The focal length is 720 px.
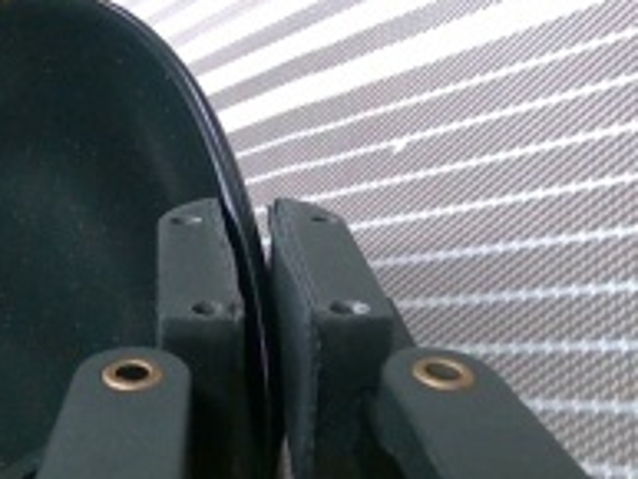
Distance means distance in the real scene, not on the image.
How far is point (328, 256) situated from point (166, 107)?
2.68 inches

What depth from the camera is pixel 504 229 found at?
0.192 metres

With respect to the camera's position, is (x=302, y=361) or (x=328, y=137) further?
(x=328, y=137)

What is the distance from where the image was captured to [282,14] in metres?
0.282

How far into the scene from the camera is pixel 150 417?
0.212 feet

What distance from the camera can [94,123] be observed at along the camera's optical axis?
6.69 inches

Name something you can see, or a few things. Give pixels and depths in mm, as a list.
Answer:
- ribbed rack [609, 120]: 184 mm

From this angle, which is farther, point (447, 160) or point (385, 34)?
point (385, 34)

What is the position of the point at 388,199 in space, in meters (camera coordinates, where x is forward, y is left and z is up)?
(0.218, -0.019, 0.012)

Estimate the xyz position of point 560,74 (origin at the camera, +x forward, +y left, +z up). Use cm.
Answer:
(19.7, -6.1, 4.3)

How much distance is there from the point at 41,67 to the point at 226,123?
0.365 ft

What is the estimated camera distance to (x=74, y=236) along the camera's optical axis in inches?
6.88

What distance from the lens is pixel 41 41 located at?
0.578ft

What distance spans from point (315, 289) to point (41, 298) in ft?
0.395

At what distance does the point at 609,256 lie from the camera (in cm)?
17.3

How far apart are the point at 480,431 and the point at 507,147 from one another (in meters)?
0.144

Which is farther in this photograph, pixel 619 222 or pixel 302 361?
pixel 619 222

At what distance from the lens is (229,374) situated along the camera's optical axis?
0.256ft
